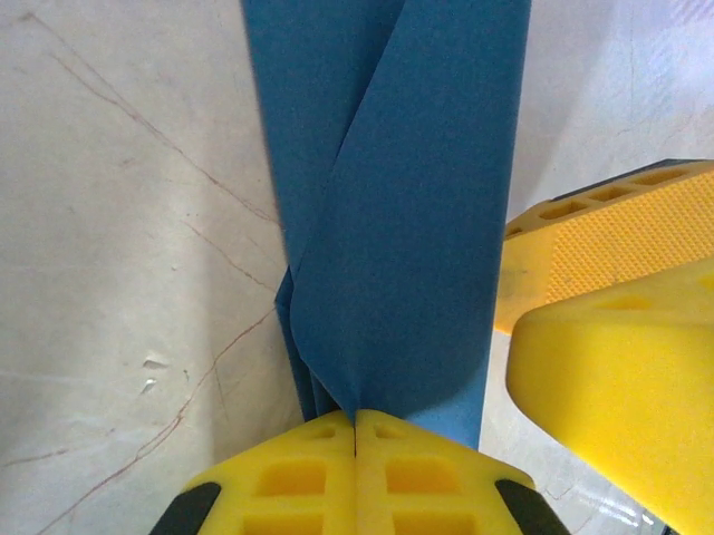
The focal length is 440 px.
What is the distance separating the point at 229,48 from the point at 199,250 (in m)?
0.033

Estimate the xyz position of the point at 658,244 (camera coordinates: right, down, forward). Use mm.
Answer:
(69, -5, 97)

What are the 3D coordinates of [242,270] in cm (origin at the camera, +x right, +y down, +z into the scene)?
(-1.9, 0.0, 7.5)

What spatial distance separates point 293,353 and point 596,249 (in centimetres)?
7.0

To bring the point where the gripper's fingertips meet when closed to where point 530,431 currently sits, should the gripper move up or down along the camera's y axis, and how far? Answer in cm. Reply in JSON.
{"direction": "down", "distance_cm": 2.3}

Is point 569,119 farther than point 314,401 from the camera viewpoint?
Yes

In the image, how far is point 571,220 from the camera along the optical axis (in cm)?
9.6

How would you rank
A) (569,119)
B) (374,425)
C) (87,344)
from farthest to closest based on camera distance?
1. (569,119)
2. (374,425)
3. (87,344)

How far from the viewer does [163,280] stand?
67mm

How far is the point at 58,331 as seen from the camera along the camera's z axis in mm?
58

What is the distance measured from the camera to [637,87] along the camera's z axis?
0.646 feet

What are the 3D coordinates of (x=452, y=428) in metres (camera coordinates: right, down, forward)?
(0.024, 0.038, 0.105)

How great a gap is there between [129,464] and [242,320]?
0.090ft

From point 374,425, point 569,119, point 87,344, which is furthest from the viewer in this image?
point 569,119

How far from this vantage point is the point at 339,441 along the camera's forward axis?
0.075 meters

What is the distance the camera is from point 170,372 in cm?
6.9

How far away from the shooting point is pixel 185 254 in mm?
68

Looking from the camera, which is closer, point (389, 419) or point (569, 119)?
point (389, 419)

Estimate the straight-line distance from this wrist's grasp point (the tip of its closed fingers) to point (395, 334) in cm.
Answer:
2.3

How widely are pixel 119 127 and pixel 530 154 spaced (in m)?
0.118

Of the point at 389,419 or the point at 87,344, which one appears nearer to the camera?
the point at 87,344

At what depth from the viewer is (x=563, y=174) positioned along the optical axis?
154mm

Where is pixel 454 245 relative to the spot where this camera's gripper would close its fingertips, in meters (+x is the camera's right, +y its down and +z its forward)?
(0.022, -0.040, 0.002)

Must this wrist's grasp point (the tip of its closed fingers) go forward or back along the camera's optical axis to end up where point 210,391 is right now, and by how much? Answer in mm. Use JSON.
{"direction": "back", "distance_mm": 19}

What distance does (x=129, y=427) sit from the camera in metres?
0.065
